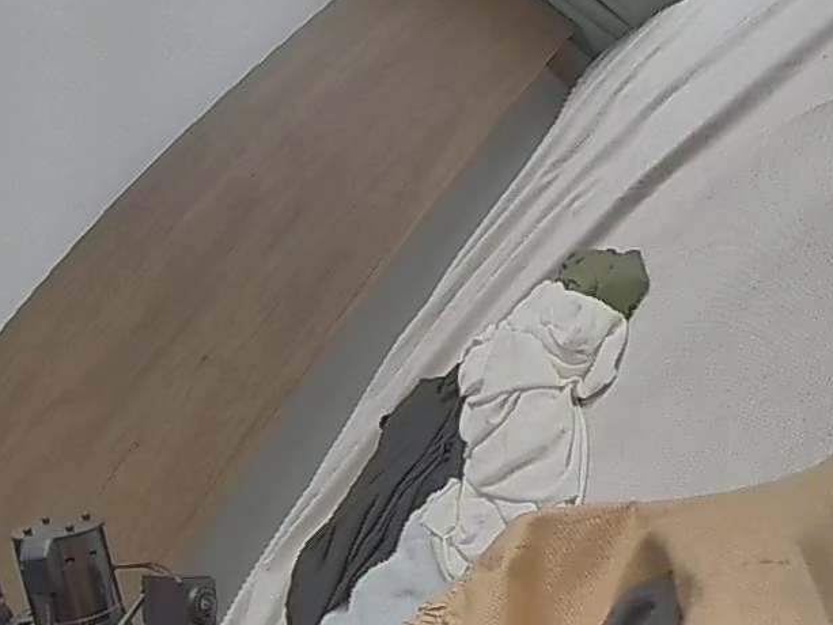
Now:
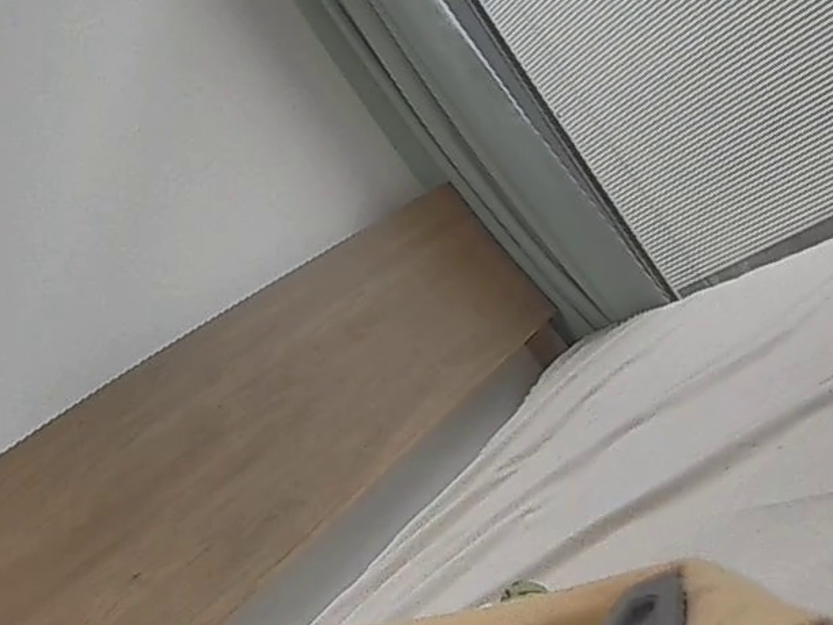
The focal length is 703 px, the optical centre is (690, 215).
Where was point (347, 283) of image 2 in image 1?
[356, 31]
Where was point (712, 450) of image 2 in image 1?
[753, 84]
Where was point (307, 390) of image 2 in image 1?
[337, 142]
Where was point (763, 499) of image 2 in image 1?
[813, 104]
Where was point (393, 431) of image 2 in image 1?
[431, 167]
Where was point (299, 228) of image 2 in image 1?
out of view
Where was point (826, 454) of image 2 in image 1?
out of view
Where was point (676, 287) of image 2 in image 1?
out of view
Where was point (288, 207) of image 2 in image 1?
out of view
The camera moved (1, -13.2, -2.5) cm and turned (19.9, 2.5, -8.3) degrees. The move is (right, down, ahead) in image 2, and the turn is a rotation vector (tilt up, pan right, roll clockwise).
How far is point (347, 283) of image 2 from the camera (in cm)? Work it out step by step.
In image 1: (356, 31)
Lens distortion: too large to triangulate
Depth by eye ≈ 126.9 cm
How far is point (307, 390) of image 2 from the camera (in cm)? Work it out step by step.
In image 1: (337, 142)
Lens distortion: too large to triangulate
Depth by eye ≈ 111.6 cm
